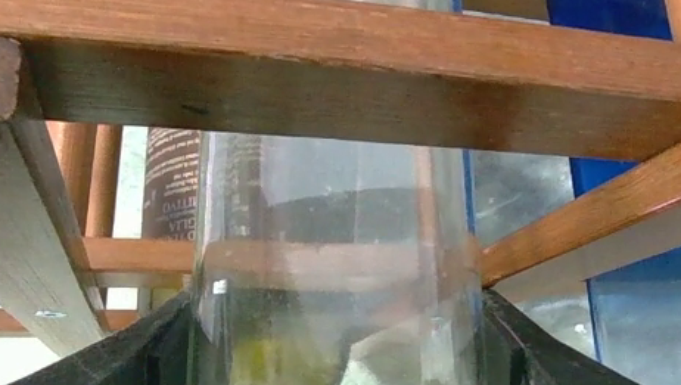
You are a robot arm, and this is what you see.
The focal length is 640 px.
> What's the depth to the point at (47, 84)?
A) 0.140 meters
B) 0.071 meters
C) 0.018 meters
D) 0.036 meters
B)
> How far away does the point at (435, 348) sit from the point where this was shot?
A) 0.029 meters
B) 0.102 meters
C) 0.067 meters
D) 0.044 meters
B)
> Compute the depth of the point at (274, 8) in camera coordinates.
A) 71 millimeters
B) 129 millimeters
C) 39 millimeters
A)
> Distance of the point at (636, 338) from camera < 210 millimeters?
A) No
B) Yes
B)
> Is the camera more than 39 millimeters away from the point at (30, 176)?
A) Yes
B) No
A)
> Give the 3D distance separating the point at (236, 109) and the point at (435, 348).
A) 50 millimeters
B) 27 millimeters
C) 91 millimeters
A)
